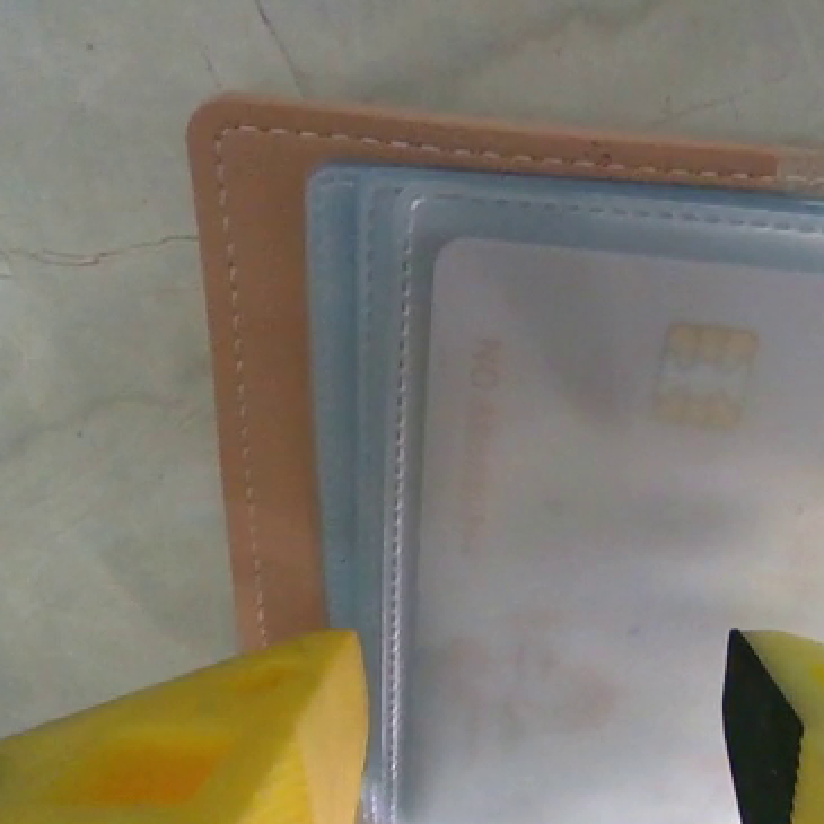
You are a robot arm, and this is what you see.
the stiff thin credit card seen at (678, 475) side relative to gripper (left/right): Right
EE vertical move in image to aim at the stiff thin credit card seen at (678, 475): Up
